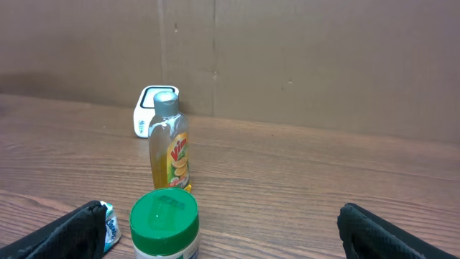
can u tell if the jar at pixel 163,218 is left or right of gripper
Tell me briefly. Left, as far as I can tell.
how far till the fingertips are even with the jar at pixel 163,218
Tell me briefly. About 88 mm.
